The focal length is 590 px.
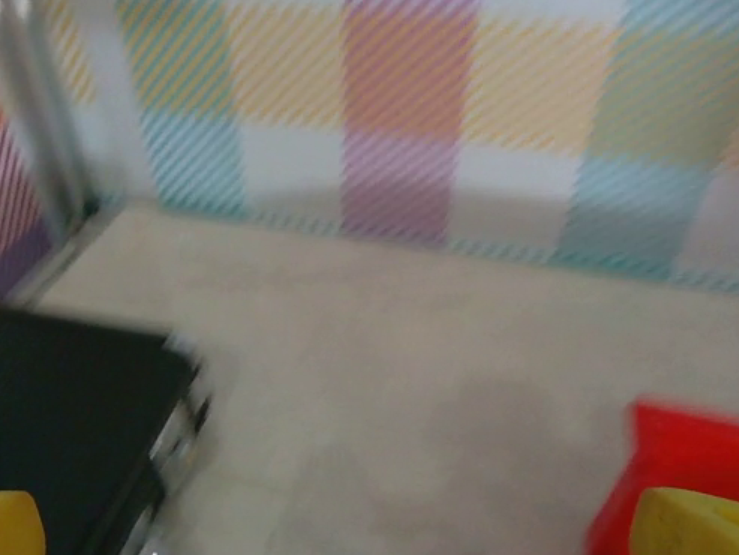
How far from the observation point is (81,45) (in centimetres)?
44.9

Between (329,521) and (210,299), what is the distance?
188 mm

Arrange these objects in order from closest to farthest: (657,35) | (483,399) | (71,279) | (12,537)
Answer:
1. (12,537)
2. (483,399)
3. (657,35)
4. (71,279)

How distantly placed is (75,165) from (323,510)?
15.49 inches

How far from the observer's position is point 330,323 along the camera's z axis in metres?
0.400

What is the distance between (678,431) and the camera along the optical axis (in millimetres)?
247

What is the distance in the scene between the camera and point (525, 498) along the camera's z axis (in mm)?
305

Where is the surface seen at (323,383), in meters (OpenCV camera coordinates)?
(-0.029, 0.065, 0.359)

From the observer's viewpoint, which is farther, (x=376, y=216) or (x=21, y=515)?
(x=376, y=216)

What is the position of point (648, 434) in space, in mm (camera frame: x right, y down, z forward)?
(113, 64, 244)

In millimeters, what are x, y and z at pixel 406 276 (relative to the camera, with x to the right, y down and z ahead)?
(27, 0, 440)

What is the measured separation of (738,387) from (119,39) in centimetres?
48.9

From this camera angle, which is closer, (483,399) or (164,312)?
(483,399)

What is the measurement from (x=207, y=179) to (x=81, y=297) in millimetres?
151

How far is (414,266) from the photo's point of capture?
45.0 cm

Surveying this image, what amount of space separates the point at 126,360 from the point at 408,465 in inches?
6.21

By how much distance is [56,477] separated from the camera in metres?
0.232

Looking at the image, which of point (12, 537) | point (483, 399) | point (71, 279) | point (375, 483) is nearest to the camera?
point (12, 537)

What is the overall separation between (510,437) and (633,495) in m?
0.111

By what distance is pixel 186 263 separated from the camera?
1.459 ft

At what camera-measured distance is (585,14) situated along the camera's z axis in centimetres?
37.8

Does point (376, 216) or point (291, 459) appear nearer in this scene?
point (291, 459)

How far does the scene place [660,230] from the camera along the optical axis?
455mm
